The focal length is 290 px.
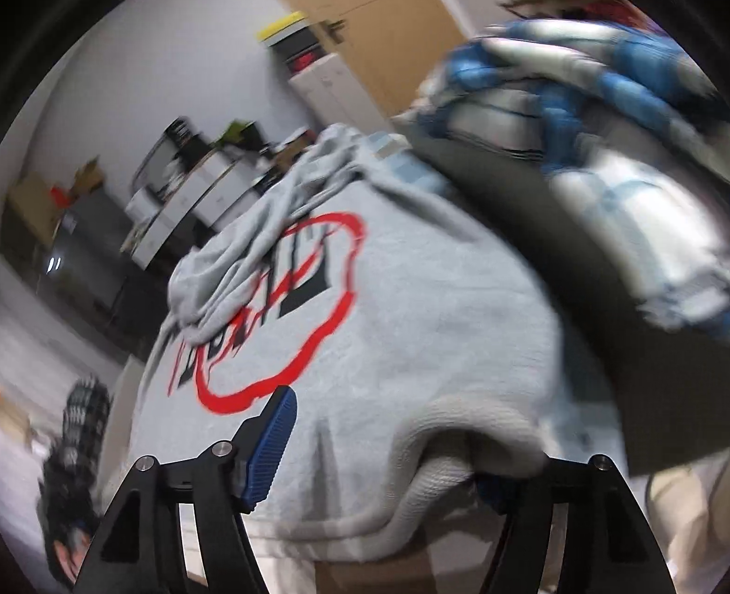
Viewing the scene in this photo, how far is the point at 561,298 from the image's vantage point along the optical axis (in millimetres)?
122

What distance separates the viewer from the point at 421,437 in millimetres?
75

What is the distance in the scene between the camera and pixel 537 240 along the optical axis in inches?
5.28

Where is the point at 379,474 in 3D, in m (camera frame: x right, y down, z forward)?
(0.006, 0.078, 0.110)

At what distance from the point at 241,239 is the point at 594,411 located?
15.34 inches

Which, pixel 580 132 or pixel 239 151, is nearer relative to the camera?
pixel 580 132

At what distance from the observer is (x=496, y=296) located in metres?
0.127

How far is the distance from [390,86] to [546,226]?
186.2 cm

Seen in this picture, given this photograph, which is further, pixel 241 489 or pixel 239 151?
pixel 239 151

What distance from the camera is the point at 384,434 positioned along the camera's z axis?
0.401 ft

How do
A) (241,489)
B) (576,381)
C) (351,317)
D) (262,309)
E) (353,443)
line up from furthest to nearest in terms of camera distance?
1. (262,309)
2. (351,317)
3. (353,443)
4. (576,381)
5. (241,489)

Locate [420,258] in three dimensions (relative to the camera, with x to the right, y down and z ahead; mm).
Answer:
(35, -25, 178)

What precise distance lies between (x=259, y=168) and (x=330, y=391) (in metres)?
1.339

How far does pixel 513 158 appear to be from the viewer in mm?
118

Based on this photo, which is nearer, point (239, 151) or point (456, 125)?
point (456, 125)

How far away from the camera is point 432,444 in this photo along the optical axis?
0.078m

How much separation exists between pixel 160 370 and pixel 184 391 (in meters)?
0.163

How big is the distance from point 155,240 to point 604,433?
187.8cm

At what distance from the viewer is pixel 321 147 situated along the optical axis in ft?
1.459

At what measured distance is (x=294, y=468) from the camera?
0.438ft

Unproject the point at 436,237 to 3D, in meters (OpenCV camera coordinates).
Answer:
(0.047, -0.040, 0.185)

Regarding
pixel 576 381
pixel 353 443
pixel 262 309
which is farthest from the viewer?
pixel 262 309

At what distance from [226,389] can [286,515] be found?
0.456 feet
